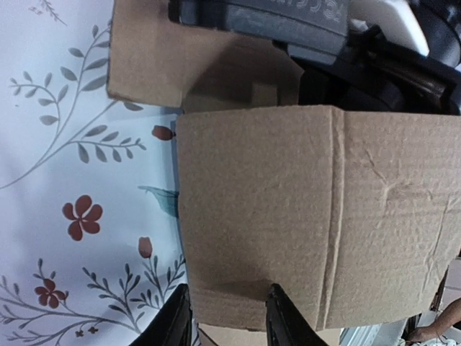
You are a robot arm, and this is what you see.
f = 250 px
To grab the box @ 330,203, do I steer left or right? right
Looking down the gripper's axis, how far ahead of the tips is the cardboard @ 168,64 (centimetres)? 4.6 cm
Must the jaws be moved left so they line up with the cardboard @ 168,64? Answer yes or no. yes
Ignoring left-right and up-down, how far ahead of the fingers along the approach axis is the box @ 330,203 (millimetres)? 6 mm
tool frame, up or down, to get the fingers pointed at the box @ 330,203 up
